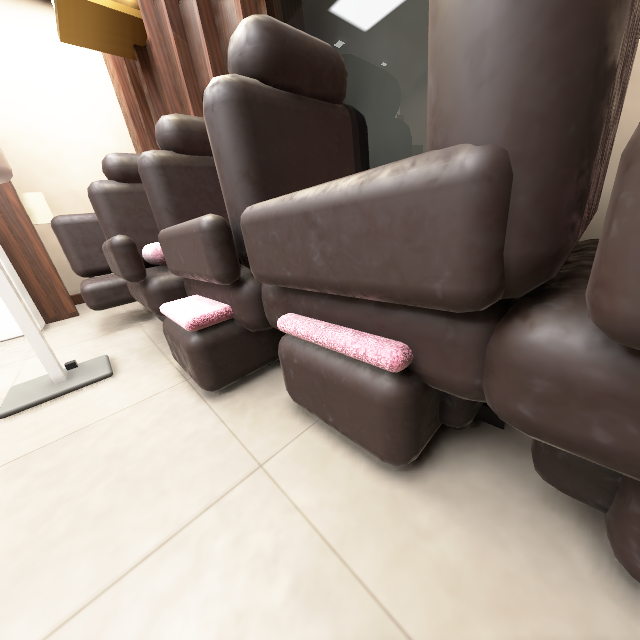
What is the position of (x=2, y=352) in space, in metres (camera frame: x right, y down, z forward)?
(-2.167, 0.222, 1.709)

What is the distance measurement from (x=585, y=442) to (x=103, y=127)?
4.63 meters

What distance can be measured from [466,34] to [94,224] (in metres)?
2.67

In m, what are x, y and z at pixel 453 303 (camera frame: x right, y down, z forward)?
(0.180, -0.022, 0.338)

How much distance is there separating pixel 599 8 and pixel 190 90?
203.6 centimetres

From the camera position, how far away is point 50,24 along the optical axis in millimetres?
2583

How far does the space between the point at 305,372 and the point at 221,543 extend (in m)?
0.36

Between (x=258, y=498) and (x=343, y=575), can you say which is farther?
(x=258, y=498)

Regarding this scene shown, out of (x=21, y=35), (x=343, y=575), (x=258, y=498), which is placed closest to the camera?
(x=343, y=575)

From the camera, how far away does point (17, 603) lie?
42.7 cm

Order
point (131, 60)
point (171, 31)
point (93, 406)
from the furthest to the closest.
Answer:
point (131, 60)
point (171, 31)
point (93, 406)

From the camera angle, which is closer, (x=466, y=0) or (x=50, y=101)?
(x=466, y=0)

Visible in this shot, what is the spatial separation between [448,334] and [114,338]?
202.0 centimetres

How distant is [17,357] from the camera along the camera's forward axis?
1.57m

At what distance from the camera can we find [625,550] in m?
0.34

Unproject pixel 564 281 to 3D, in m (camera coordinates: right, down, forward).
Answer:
(0.374, -0.059, 0.383)

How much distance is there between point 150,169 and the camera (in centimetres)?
112.9

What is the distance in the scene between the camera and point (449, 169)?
0.29 meters

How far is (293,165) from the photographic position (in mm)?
808

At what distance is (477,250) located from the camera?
297 millimetres

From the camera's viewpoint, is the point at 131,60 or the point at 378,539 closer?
the point at 378,539

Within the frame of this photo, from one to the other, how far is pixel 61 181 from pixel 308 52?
3629mm

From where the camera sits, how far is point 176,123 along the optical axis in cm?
114.2
